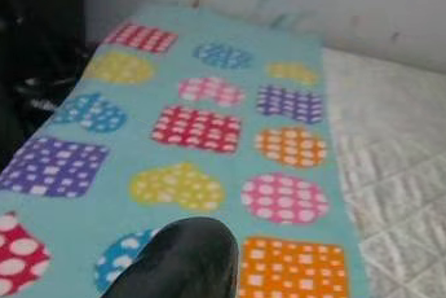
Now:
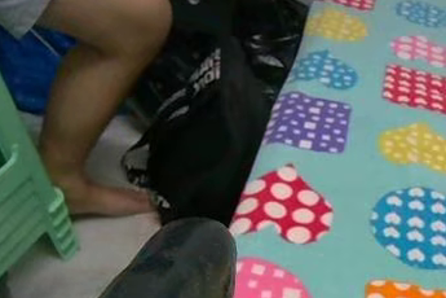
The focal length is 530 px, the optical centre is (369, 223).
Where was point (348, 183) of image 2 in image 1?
[79, 228]
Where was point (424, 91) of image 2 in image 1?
[201, 130]
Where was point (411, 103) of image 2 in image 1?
[182, 142]
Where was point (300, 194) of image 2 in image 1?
[14, 244]
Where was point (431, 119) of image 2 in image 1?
[199, 158]
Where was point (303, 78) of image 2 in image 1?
[59, 122]
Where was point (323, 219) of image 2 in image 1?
[35, 269]
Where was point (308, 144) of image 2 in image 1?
[42, 190]
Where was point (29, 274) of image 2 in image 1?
out of view
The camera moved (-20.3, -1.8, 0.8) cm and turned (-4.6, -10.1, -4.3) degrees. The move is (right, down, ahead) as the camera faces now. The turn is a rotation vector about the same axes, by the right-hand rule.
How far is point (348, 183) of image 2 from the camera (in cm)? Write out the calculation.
Same point in image 1: (79, 228)
Lens distortion: small
Corrected for the turn = (79, 228) rotated by (4.6, 10.1, 4.3) degrees = (192, 170)
Disparity in x = 192 - 348 = -156 px
Pixels from centre = 192 - 369 = -177 px
Depth = (focal length × move right - pixels from centre × move ahead) / disparity = (530 × (-20.3) - (-177) × 0.8) / (-156) = (-10759 - (-141.6)) / (-156) = -10617.4 / (-156) = 68.1 cm
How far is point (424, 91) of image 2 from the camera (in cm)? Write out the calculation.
Same point in image 1: (201, 130)
Lens distortion: small
Corrected for the turn = (201, 130) rotated by (4.6, 10.1, 4.3) degrees = (306, 81)
Disparity in x = 306 - 424 = -118 px
Pixels from centre = 306 - 369 = -63 px
Depth = (focal length × move right - pixels from centre × move ahead) / disparity = (530 × (-20.3) - (-63) × 0.8) / (-118) = (-10759 - (-50.4)) / (-118) = -10708.6 / (-118) = 90.8 cm
